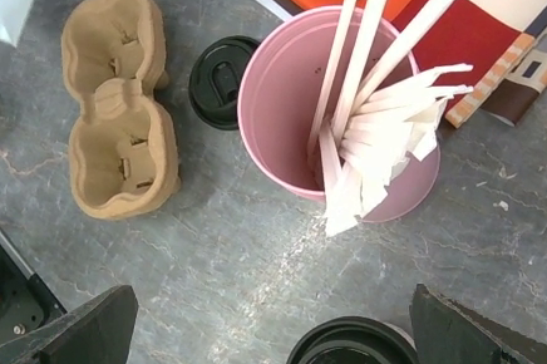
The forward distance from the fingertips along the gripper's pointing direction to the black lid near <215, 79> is 32.1 cm.
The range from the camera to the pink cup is 32.2 cm.
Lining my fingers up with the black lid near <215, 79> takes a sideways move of 5.5 cm to the left.
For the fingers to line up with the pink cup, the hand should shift 0.4 cm to the right.
